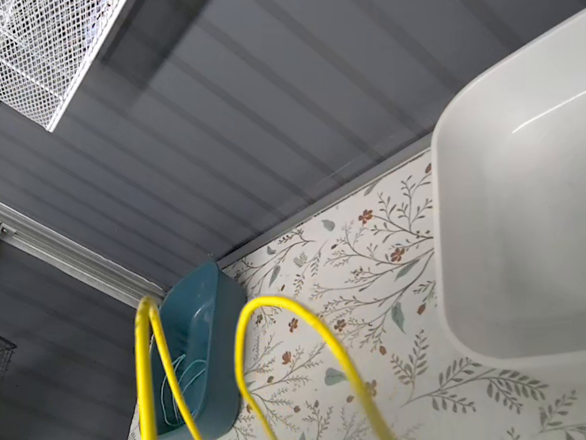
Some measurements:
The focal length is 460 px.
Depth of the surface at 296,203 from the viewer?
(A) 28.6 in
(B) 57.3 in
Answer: (A) 28.6 in
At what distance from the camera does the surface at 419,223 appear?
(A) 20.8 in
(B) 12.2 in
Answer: (A) 20.8 in
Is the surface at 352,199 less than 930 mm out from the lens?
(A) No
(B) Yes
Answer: (B) Yes
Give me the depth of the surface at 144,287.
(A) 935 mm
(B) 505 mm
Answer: (A) 935 mm
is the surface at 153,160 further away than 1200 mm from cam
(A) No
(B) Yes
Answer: (A) No
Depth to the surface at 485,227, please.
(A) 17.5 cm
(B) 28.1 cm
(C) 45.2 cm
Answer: (C) 45.2 cm
